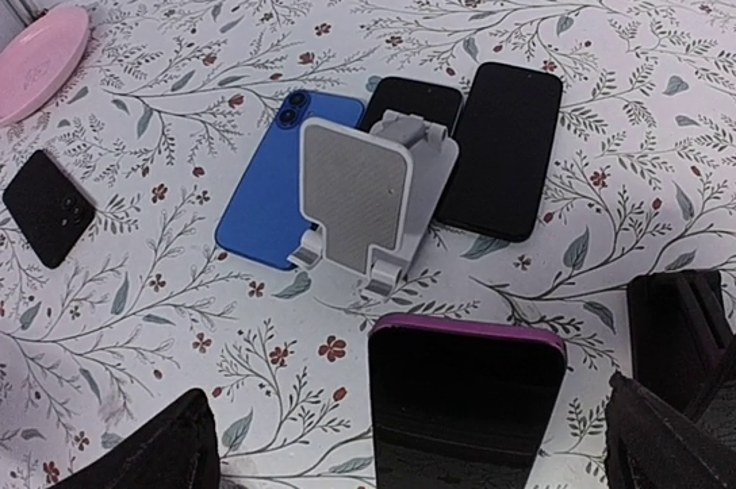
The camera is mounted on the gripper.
Of the small black phone at (49, 210) and the dark phone at (506, 126), which do my fingertips lie closer to? Use a full sentence. -> Out of the small black phone at (49, 210) and the dark phone at (506, 126), the TCP is closer to the dark phone.
What about the blue phone at (263, 224), within 0.1 meters of the jaw tips? True or false? -> False
Tell me the along-axis distance from the gripper's tips to the white stand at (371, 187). I need it in metres. Round it. Use a full sentence. -> Moving straight along its axis, the tool tip reaches the level of the white stand after 0.15 meters.
How much left-right adjustment before the fingers are lined up with the white stand in metres? Round it. Use a full sentence. -> The side-to-side move that centers the gripper on the white stand is 0.02 meters left.
